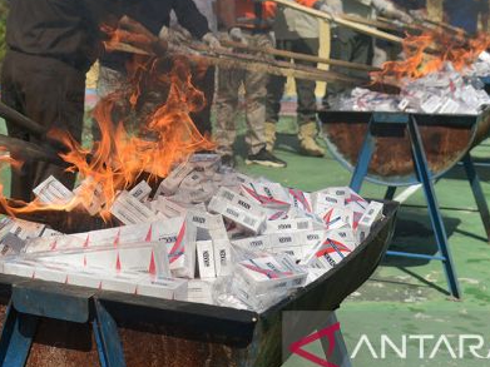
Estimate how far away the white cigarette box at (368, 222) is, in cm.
252.3
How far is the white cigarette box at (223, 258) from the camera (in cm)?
210.4
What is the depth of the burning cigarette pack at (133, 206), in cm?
238.3
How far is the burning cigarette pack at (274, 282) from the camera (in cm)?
196.0
